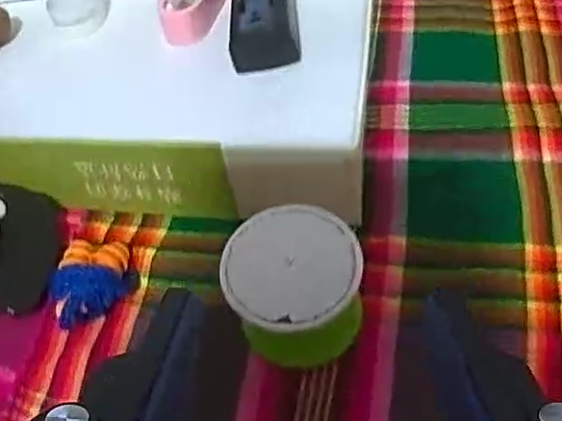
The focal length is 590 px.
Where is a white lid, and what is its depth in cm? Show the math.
Location: (292, 267)
Endpoints: (220, 269), (362, 269)
Size in the image = 362 - 220 = 142 px
Real size ≈ 3.4 cm
Distance = focal length · real size / size in the image = 590 · 3.4 / 142 = 14.1 cm
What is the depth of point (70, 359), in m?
0.157
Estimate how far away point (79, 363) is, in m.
0.156
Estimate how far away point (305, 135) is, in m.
0.209
